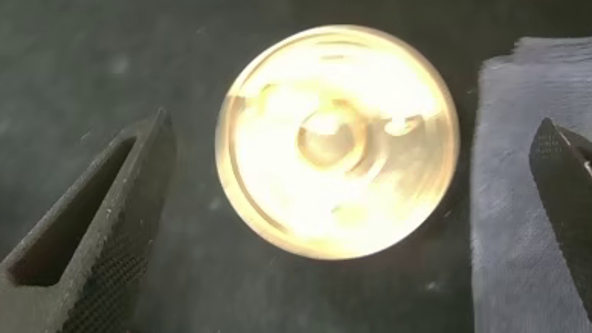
- point (x=414, y=156) distance to camera: 137mm
- which nearer the tin at pixel (x=336, y=141) vs point (x=308, y=320): The tin at pixel (x=336, y=141)
- est. distance point (x=231, y=236) to point (x=363, y=124): 79mm
- viewer distance to point (x=113, y=327): 93mm
- farthest of point (x=363, y=124) and point (x=263, y=14): Point (x=263, y=14)
- point (x=485, y=139) distance from lens: 153mm
